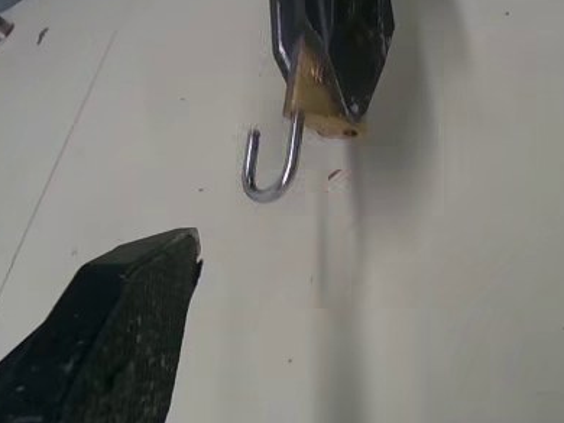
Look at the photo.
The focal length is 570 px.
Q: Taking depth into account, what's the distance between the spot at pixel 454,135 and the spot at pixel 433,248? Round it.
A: 0.05m.
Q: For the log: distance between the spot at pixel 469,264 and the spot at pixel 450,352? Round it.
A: 0.03m.
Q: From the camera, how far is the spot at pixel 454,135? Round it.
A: 0.20m.
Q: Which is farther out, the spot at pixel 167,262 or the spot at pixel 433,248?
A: The spot at pixel 433,248.
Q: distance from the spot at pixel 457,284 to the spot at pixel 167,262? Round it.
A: 0.10m.
